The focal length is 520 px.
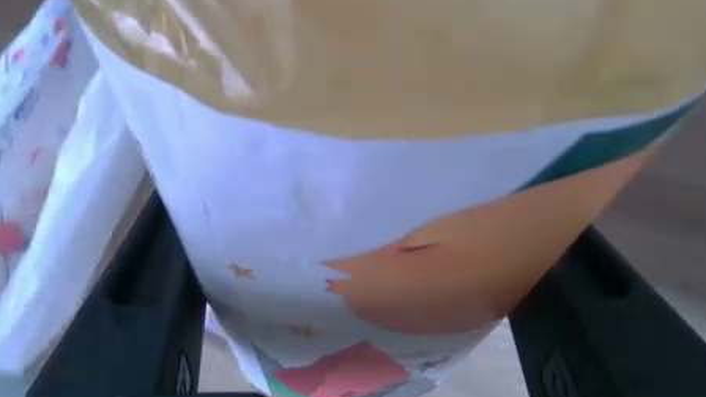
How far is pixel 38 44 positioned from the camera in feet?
1.229

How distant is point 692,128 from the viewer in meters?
0.358

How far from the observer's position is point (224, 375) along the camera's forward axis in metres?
0.318

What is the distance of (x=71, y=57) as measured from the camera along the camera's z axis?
38.2cm
